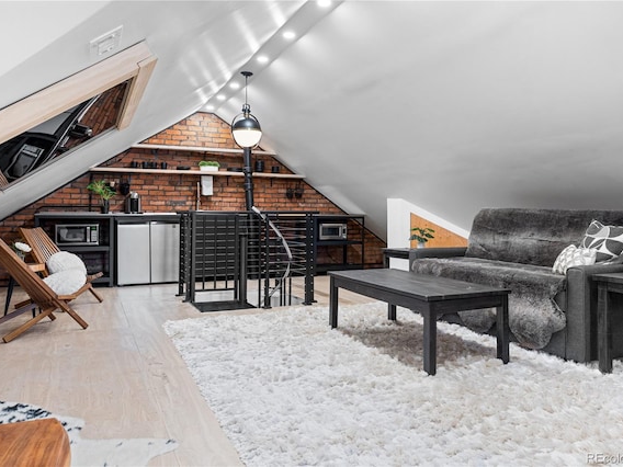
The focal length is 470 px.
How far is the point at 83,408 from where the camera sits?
223cm

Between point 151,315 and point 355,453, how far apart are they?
9.84 ft

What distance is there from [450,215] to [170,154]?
4.14m

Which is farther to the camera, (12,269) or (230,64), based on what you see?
(230,64)

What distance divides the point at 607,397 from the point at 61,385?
2.83 m

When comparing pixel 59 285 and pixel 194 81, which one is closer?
pixel 59 285

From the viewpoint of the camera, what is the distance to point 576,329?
9.55ft

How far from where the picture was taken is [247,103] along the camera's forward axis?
20.4 feet

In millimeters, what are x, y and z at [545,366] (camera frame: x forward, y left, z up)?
(2849, -1412, -804)

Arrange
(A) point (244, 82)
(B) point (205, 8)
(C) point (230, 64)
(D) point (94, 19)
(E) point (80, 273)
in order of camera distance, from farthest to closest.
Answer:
(A) point (244, 82), (C) point (230, 64), (E) point (80, 273), (B) point (205, 8), (D) point (94, 19)

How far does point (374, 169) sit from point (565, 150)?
246 centimetres

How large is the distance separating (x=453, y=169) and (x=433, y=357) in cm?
265

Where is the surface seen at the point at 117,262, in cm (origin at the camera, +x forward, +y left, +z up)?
(596, 247, -37)

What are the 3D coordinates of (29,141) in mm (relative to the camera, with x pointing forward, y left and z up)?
(2903, 1759, 570)

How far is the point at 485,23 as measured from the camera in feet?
9.75

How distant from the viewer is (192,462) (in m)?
1.77

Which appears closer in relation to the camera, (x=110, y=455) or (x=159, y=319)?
(x=110, y=455)

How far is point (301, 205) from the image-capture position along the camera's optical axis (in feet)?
25.7

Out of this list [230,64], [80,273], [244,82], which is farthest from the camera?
[244,82]

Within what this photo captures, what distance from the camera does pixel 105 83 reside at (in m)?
2.24

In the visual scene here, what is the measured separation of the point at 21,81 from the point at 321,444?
1700 millimetres

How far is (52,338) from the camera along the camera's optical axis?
137 inches

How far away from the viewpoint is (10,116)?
168 centimetres
